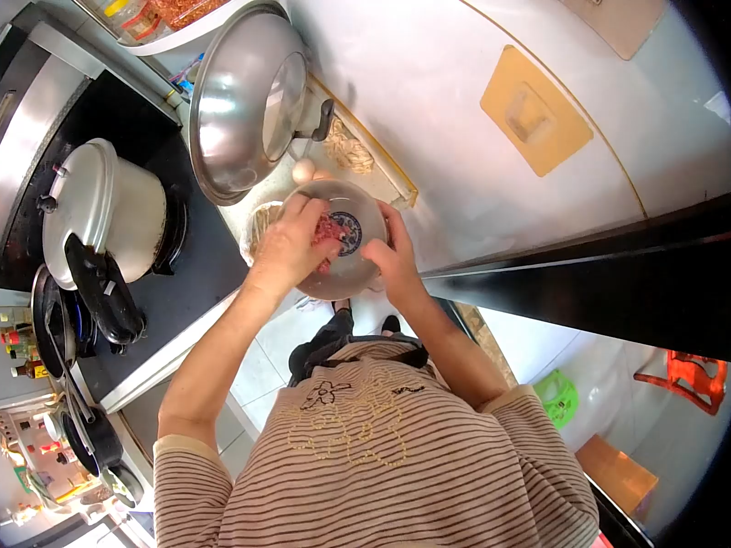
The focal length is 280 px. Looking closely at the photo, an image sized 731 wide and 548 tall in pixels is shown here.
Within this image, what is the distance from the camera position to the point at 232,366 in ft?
0.891

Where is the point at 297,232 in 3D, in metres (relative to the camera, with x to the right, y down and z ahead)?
(-0.074, -0.046, 0.301)

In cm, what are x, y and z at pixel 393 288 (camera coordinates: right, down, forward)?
(3.1, 1.7, 31.6)

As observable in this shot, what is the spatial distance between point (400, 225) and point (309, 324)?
1010 millimetres

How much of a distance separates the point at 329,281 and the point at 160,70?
629 mm

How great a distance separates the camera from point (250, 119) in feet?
0.892

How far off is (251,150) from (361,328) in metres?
1.043

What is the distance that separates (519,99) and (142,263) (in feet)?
1.824

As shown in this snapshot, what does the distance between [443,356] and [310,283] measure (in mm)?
198

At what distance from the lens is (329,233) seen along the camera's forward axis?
14.91 inches

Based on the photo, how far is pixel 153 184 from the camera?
0.381 m

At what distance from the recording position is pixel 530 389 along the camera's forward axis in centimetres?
28.2

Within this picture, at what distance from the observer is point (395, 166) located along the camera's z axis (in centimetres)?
45.4

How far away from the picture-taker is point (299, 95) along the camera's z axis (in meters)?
0.400

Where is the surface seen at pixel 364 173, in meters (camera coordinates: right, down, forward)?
(0.001, -0.183, 0.492)

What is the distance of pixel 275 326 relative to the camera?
1284 mm

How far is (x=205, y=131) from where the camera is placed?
0.245 m

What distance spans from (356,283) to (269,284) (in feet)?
0.476
